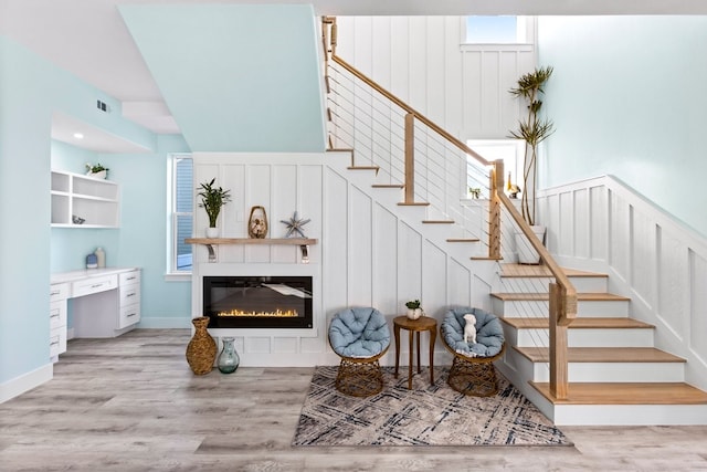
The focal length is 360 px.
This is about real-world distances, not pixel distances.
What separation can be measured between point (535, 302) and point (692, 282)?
1164 mm

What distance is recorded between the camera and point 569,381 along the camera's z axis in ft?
9.55

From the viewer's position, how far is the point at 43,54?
3.37 meters

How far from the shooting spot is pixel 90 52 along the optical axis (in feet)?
10.9

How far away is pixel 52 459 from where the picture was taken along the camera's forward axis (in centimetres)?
224

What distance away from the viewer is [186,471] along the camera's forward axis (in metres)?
2.12

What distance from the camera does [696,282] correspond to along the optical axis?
2820 millimetres

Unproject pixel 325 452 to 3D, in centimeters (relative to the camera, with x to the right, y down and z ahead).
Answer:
(-18, 137, 230)

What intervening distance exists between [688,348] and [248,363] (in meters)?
3.91

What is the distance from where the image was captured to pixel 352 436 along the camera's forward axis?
2.49 m

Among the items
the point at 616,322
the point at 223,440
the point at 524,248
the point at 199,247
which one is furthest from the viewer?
the point at 524,248

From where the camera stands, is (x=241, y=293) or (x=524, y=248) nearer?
(x=241, y=293)

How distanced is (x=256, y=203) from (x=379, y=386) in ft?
7.25

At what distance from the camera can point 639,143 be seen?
3424 mm

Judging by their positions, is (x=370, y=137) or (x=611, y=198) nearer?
(x=611, y=198)

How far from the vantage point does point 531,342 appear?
3.25 metres

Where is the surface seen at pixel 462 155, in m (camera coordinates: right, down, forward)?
(1.50, -1.11, 5.03)

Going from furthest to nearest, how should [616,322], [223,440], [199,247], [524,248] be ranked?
[524,248] > [199,247] > [616,322] > [223,440]

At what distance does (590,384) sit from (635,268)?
50.0 inches

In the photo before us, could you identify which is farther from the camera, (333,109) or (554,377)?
(333,109)

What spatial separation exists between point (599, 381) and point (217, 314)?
140 inches

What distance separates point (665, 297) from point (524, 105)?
10.00 feet

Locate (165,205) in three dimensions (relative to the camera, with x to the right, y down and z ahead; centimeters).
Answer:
(-273, -45, 527)
